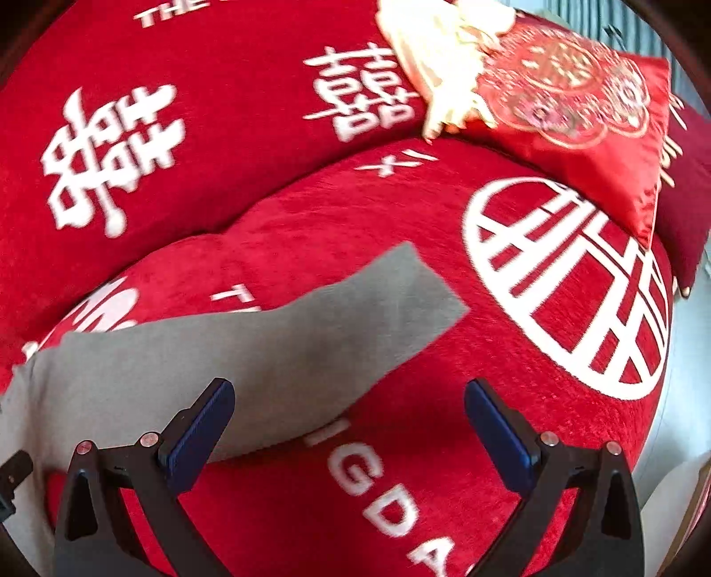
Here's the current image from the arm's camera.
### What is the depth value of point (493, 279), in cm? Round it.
18 centimetres

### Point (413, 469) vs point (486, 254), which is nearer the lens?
Point (413, 469)

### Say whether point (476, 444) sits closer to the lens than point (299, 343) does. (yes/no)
Yes

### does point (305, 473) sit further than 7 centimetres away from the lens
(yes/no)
Yes

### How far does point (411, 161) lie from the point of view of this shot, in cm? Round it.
33 centimetres

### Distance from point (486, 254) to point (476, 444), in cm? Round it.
14 centimetres

